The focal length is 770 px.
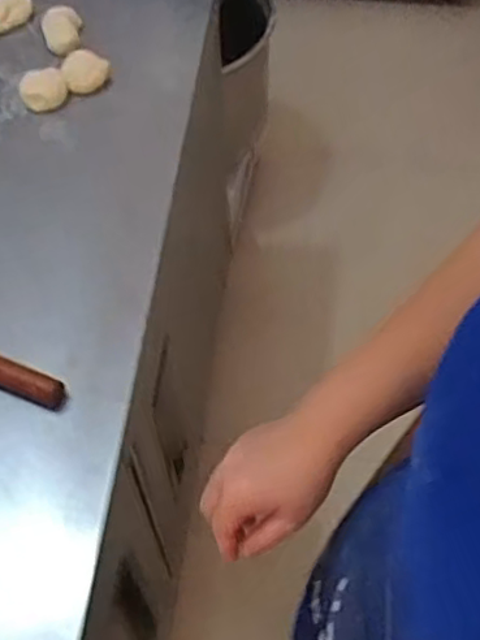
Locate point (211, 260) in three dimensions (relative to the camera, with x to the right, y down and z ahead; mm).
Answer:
(-69, -141, 1874)

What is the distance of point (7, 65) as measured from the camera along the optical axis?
101.7 cm

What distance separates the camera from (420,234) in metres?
2.272

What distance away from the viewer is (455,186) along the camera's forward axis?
2270 mm

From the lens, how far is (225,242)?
1.838m

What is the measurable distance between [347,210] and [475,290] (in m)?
1.630

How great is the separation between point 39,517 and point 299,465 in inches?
10.34

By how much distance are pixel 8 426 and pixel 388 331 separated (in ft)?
1.248

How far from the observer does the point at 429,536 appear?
1.035 feet

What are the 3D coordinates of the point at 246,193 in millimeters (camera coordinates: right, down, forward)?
(15, -300, 1865)

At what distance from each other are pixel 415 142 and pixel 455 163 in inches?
5.25

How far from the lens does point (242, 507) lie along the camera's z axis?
1.933 feet

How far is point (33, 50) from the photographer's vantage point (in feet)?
3.361

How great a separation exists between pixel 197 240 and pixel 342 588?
51.30 inches

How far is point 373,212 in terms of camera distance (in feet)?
7.119

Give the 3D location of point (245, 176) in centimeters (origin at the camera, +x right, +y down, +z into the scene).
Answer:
(1.2, -32.4, 177.5)

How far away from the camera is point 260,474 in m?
0.577

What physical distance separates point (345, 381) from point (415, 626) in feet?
0.782
